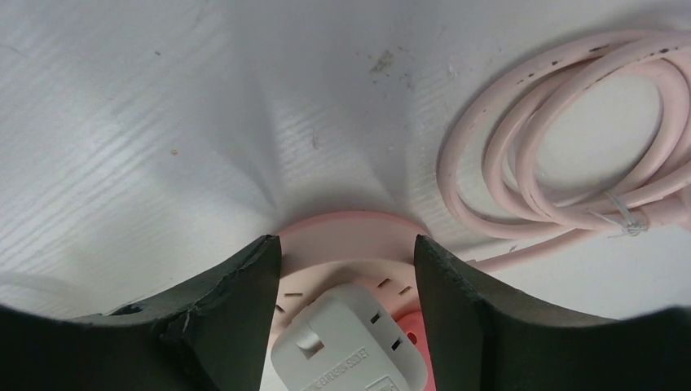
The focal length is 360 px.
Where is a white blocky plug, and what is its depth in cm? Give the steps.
Position in the image: (344, 349)
Endpoints: (279, 337), (407, 337)
Apparent size = 407 - 279 = 128 px
Real size: about 5.2 cm
Distance = focal length * real size / apparent size = 360 * 5.2 / 128 = 14.6 cm
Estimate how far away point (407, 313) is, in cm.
16.7
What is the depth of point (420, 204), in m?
0.173
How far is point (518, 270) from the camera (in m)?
0.222
